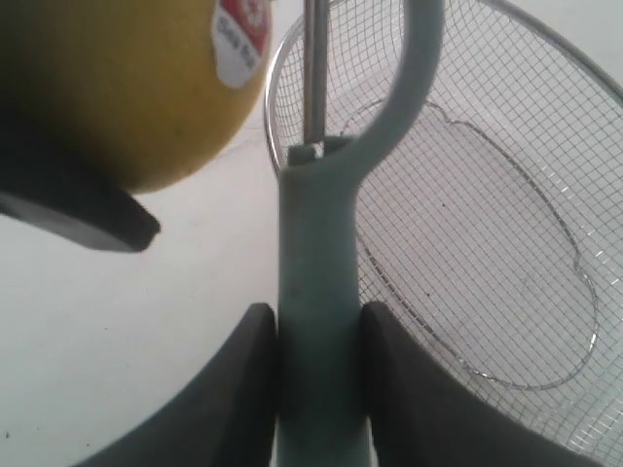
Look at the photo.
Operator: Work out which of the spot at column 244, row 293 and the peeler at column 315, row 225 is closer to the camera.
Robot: The peeler at column 315, row 225
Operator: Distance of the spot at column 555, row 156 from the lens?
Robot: 333 mm
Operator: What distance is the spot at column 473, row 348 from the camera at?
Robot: 297 mm
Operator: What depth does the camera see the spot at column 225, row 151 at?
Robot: 317 mm
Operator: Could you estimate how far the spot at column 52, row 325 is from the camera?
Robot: 269 mm
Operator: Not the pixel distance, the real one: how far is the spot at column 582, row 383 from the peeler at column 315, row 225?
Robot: 276 mm
